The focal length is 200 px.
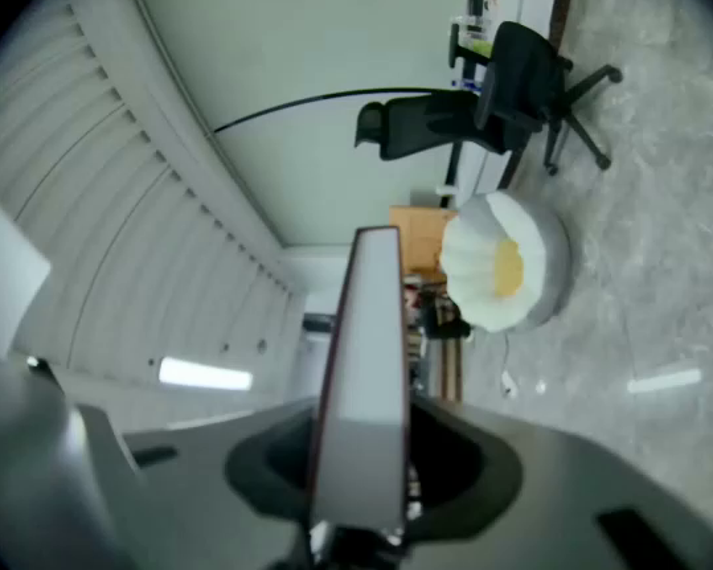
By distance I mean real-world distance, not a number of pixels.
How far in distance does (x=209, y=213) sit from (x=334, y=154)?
1419 millimetres

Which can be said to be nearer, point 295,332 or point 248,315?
point 248,315

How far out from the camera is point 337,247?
254.0cm

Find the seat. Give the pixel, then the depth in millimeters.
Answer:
(507,266), 935 millimeters

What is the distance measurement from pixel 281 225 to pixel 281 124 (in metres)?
1.244

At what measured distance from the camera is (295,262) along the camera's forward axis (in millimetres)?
2735

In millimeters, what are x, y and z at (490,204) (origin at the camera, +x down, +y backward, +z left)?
(-440, -890, -696)

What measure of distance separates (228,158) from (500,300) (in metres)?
2.426

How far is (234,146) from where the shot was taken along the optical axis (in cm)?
142.7

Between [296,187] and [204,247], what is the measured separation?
3.646 feet

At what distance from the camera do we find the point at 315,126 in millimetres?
1269

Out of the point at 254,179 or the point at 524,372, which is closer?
the point at 524,372

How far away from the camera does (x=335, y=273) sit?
9.320ft

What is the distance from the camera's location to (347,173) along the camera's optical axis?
5.327 ft

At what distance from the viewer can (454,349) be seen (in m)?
2.321

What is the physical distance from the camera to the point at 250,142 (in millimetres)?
1398

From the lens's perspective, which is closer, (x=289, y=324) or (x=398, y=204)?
(x=398, y=204)

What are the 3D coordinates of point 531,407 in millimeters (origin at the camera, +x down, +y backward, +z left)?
(707, -781, -1007)
